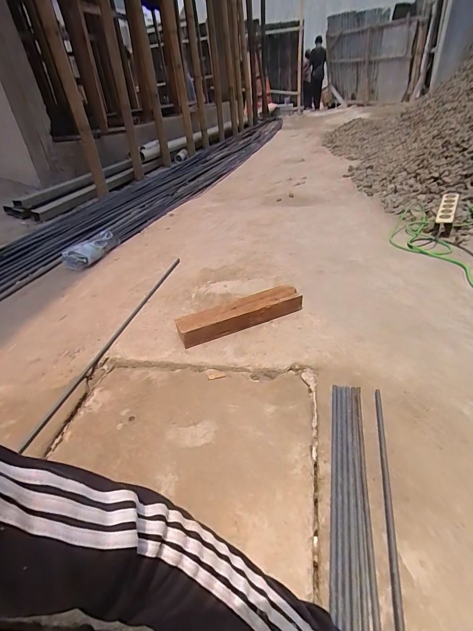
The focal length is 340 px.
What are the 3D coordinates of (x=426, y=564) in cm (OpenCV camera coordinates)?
(25.3, 33.1, 44.6)

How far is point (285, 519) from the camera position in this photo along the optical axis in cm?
51.1

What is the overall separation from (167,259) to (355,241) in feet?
2.48

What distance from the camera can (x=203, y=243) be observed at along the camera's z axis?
1475mm

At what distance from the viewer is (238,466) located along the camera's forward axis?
59.0cm

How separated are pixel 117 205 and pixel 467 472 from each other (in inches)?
86.22

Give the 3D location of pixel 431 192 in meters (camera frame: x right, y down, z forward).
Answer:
(0.916, -0.578, 1.572)

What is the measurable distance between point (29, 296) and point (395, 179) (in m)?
1.96

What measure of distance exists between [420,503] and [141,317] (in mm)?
808

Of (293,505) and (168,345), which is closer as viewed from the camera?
(293,505)

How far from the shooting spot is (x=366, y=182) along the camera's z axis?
2.07 meters

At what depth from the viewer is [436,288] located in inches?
39.03

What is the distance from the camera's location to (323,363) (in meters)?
0.77

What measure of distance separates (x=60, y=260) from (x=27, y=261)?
0.20 meters

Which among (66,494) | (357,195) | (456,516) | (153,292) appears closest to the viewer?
(66,494)

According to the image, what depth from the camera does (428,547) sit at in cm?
46.0

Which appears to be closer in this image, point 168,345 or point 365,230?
point 168,345

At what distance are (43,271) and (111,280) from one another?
13.33 inches

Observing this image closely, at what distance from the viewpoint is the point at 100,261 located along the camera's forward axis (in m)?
1.41

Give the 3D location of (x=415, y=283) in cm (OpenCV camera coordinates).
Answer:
(54.9, -9.8, 102.5)

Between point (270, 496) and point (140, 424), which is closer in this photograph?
point (270, 496)

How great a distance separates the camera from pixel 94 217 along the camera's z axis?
2063 mm

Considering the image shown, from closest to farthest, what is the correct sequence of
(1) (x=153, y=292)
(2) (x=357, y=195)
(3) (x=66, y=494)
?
(3) (x=66, y=494)
(1) (x=153, y=292)
(2) (x=357, y=195)
